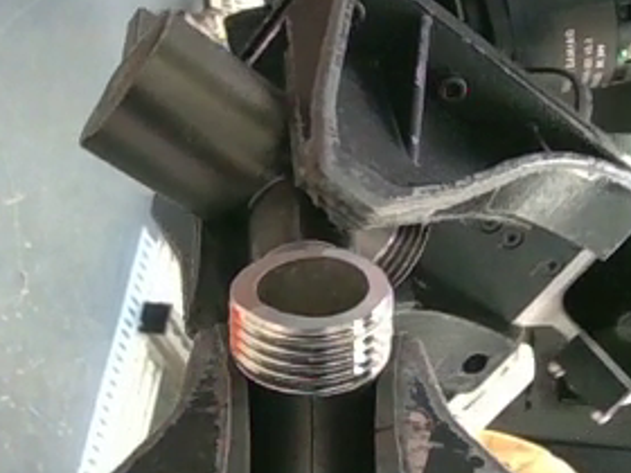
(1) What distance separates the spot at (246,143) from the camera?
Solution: 6.9 inches.
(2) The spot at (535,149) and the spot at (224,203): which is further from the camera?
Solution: The spot at (535,149).
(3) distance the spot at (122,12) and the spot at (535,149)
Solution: 24.0 inches.
